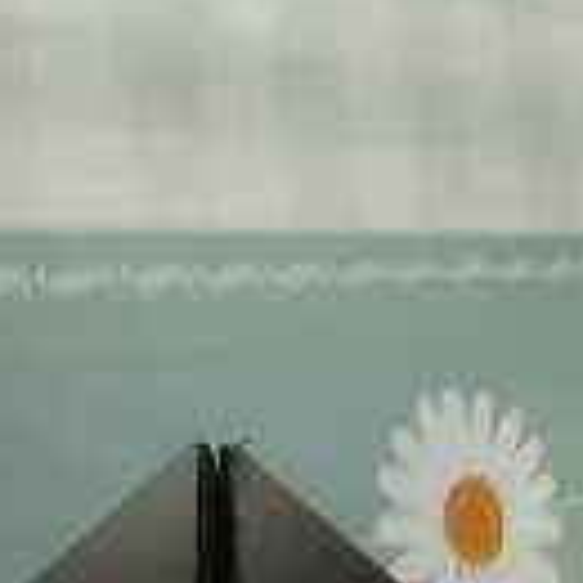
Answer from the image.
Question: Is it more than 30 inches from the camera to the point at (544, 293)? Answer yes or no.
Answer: no

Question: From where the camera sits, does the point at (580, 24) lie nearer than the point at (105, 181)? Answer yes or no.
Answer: no

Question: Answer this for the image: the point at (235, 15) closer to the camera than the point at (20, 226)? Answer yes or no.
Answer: no

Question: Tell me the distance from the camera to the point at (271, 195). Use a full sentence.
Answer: Measured from the camera, the point at (271, 195) is 18.2 inches away.

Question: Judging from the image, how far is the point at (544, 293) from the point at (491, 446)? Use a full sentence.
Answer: The actual distance between the point at (544, 293) and the point at (491, 446) is close to 3.6 inches.

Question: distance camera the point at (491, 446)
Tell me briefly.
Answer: The camera depth at the point at (491, 446) is 20.2 inches.

